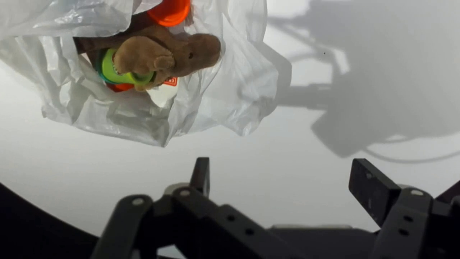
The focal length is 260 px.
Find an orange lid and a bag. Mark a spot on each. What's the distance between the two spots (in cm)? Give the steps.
Orange lid: at (168, 13), depth ≈ 29.6 cm
Bag: at (225, 94), depth ≈ 36.3 cm
Gap across the image ≈ 10.2 cm
Depth gap = 36.3 - 29.6 = 6.7 cm
Total distance = √(gap across the image² + depth gap²) = √(10.2² + 6.7²) = 12.2 cm
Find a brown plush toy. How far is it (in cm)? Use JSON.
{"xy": [151, 51], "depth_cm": 28.7}
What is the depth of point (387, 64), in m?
0.363
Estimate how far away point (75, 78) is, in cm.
31.6
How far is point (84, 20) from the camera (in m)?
0.245
